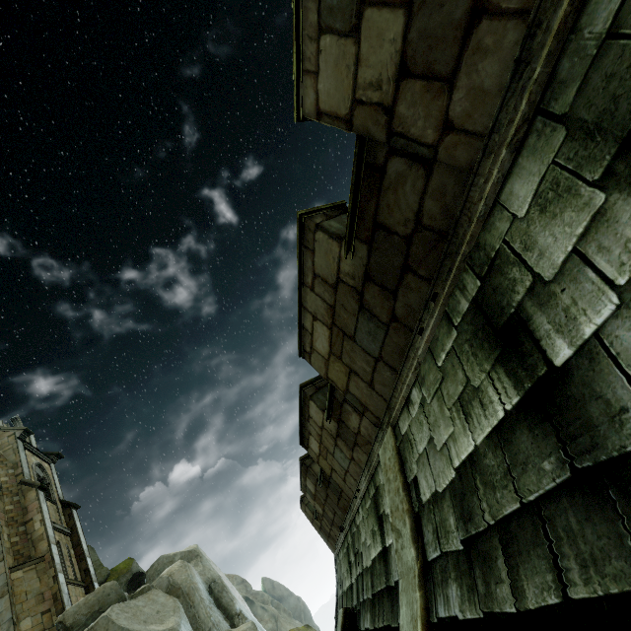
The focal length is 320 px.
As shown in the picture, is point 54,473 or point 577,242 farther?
point 54,473

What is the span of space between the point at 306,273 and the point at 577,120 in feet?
10.2

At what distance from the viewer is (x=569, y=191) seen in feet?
4.38

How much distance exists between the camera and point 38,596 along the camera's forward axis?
1574 cm

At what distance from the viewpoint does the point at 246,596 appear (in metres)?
57.3

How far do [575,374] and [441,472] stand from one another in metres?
1.64

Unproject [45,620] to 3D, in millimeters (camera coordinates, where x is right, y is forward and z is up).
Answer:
(-12987, 15195, -14697)

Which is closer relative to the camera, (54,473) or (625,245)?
(625,245)

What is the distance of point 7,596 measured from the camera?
49.4ft

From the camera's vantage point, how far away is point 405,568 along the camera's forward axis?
3.19m

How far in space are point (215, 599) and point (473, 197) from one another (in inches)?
1067

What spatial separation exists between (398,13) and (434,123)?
668 mm

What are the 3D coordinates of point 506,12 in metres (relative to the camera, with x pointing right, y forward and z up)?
(0.95, 1.57, 1.51)

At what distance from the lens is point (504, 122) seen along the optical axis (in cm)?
177

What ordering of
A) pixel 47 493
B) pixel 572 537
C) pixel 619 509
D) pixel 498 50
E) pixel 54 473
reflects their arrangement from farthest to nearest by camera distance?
pixel 54 473 > pixel 47 493 > pixel 498 50 > pixel 572 537 > pixel 619 509

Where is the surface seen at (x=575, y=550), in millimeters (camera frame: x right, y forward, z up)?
(1029, 1250, -932)

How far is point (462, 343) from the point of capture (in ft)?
7.22

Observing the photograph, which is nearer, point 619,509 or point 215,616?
point 619,509

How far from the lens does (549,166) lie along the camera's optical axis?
1.42 m

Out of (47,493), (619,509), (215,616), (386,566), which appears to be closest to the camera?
(619,509)

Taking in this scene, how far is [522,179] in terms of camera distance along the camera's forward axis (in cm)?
158

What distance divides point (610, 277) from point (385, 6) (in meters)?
2.08

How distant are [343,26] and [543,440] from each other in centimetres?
288
